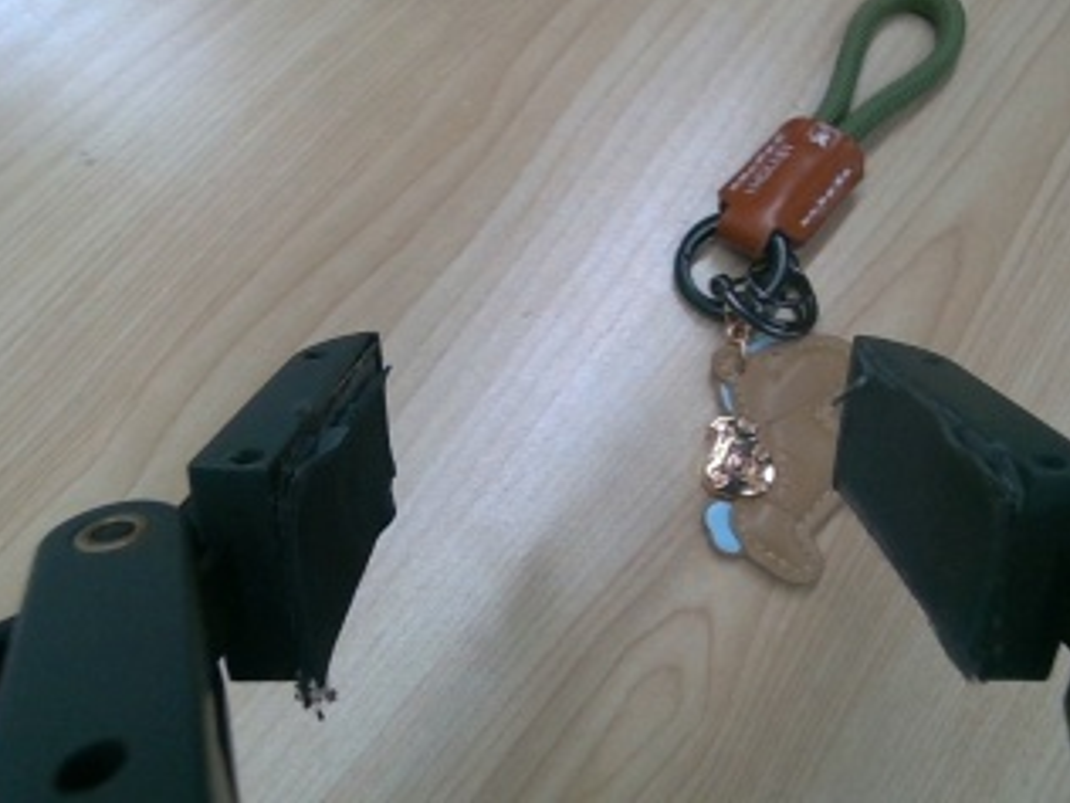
- Relative to the tan bear-shaped charm, is steering to the left a move toward or away from it?
[a] away from
[b] toward
- [a] away from
- Is the tan bear-shaped charm less or more of a hazard to an arm working on the right side of the view than to one on the left?
[a] more
[b] less
- [a] more
